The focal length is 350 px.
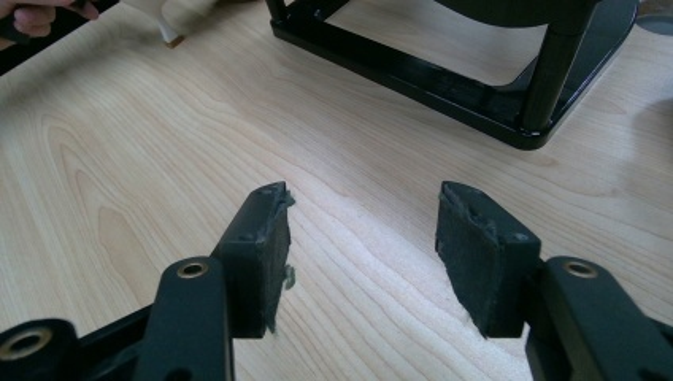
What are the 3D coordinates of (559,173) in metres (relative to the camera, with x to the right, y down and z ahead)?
(0.131, -0.010, 0.201)

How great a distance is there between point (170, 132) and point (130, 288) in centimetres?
13.6

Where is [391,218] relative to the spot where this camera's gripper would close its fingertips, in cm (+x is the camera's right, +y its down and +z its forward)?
(2.5, 1.0, 9.7)

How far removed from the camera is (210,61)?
343mm

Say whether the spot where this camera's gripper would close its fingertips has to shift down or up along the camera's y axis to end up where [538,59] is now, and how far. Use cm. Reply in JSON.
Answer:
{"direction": "up", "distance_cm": 7.2}

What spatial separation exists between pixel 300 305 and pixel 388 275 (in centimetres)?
5.1

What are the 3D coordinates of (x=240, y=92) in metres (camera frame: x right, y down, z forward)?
(-0.084, -0.086, 0.305)

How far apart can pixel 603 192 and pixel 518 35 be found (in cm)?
14.6

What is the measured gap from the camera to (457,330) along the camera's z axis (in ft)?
0.554

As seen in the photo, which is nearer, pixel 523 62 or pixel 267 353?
pixel 267 353

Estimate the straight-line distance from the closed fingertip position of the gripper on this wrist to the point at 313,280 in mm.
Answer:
100

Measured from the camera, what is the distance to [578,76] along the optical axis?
22.0 centimetres

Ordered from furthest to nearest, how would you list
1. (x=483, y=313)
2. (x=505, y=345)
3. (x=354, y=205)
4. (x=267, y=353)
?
(x=354, y=205), (x=267, y=353), (x=505, y=345), (x=483, y=313)

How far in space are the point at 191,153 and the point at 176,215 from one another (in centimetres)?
5.7

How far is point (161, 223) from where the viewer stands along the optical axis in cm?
24.6

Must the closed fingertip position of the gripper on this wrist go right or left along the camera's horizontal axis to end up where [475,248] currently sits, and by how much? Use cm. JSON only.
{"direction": "right", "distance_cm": 2.4}

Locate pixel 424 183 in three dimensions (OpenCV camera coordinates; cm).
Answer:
(5.6, -0.4, 21.7)

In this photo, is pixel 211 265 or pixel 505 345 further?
pixel 505 345

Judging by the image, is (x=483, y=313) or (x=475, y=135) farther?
(x=475, y=135)

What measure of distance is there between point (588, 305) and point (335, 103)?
0.236 meters

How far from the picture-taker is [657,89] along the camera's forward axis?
0.712 feet

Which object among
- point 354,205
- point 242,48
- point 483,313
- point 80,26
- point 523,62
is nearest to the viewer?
point 483,313

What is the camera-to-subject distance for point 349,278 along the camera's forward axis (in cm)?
19.5

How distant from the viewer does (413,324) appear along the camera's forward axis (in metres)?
0.175

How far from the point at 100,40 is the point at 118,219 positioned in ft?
0.957

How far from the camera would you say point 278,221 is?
3.37 inches

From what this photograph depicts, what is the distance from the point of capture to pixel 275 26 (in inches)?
12.97
